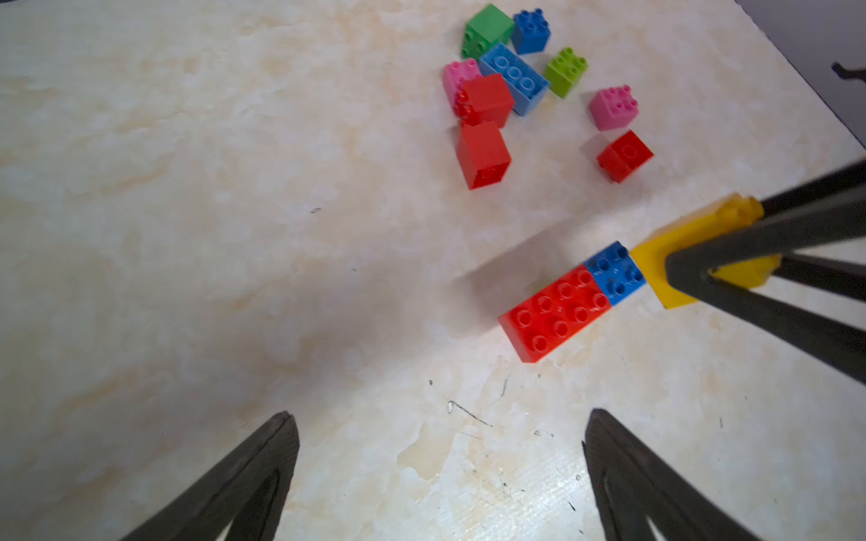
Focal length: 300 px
<question>Relative to the pink brick at <611, 106>, is the gripper positioned on the left or the right in this image?</question>
<answer>Left.</answer>
<question>The pink brick at <611, 106> stays put while the blue brick at <618, 275> is moved to it. Is that move closer to the camera or farther from the camera?</question>
<answer>Farther.</answer>
<question>Should the robot move its gripper left or right to line up with the blue brick at <618, 275>?</question>
<answer>Right.</answer>
<question>In screen terms, is the blue brick at <618, 275> up or down from the pink brick at <611, 106>?</question>
<answer>Down.</answer>
